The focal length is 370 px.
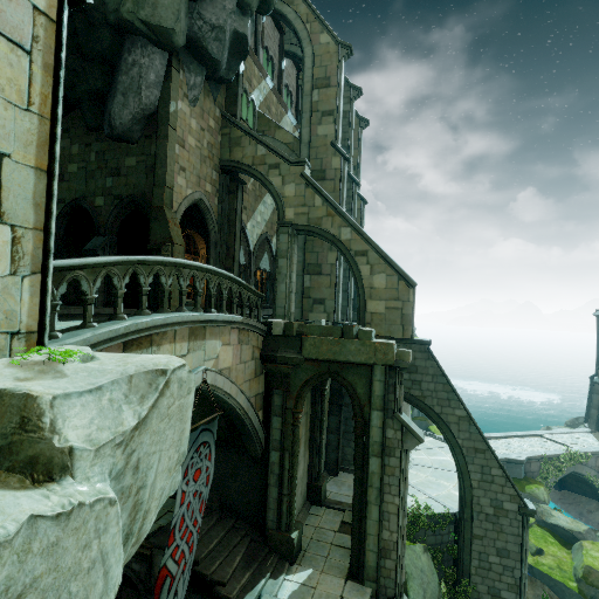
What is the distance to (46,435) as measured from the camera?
113 inches

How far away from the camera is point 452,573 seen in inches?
627

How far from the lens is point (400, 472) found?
39.0 feet

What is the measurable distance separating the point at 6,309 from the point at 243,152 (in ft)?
51.9

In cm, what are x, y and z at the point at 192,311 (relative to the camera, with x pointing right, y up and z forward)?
(-278, -32, 951)

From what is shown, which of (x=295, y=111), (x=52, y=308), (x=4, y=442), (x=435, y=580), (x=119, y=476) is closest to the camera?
(x=4, y=442)

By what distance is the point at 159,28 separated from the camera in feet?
44.9

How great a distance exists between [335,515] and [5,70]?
57.3 ft

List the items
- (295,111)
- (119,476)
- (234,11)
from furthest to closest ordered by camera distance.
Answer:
(295,111)
(234,11)
(119,476)

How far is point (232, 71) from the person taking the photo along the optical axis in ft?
57.6

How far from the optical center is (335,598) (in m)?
11.4

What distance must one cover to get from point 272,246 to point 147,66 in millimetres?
13293

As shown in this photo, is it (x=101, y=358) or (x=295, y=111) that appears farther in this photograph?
(x=295, y=111)

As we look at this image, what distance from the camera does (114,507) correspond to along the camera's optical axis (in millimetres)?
2966

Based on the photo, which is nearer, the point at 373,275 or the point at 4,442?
the point at 4,442

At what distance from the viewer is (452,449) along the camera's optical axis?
603 inches

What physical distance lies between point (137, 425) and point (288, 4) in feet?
87.8

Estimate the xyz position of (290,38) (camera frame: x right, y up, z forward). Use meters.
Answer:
(-0.69, 18.73, 26.86)

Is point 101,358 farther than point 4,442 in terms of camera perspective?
Yes

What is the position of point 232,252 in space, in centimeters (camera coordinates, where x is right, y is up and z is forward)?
(-339, 235, 1851)

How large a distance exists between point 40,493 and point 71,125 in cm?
1857

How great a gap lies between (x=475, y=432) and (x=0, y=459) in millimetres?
15723

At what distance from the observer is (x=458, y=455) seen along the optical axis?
49.8 ft
